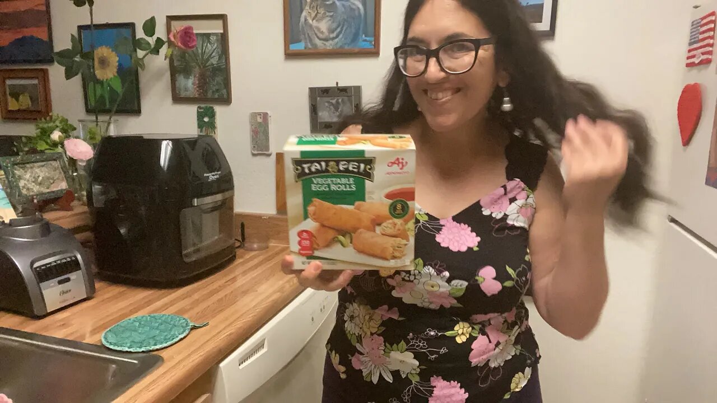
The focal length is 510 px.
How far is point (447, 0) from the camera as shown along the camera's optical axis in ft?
2.71

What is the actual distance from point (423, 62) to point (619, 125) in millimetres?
522

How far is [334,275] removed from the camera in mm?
807

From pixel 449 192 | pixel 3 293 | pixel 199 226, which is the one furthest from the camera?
pixel 199 226

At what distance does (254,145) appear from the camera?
59.8 inches

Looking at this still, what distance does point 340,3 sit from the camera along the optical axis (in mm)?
1369

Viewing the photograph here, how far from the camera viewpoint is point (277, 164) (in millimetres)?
1506

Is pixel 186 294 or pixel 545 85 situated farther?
pixel 186 294

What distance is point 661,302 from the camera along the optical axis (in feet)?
4.09

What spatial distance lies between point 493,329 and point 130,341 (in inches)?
26.0

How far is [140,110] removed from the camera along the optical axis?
1.61 metres

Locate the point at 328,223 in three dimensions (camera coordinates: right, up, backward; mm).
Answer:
(-42, -31, -720)

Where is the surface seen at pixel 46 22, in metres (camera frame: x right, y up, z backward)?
(-1.00, 0.58, -1.63)

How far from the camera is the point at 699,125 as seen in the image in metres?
1.03

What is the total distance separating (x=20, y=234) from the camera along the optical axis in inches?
42.1

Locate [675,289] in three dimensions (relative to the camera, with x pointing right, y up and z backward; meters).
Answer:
(0.72, -0.20, -1.15)

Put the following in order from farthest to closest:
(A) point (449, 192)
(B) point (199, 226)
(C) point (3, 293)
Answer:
(B) point (199, 226) → (C) point (3, 293) → (A) point (449, 192)

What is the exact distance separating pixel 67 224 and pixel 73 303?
0.29 metres

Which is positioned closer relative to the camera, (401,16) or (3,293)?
(3,293)

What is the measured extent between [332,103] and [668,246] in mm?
923

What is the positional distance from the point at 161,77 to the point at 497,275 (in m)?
1.23

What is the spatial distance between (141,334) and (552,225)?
79 cm

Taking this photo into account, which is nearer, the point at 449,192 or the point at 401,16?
the point at 449,192
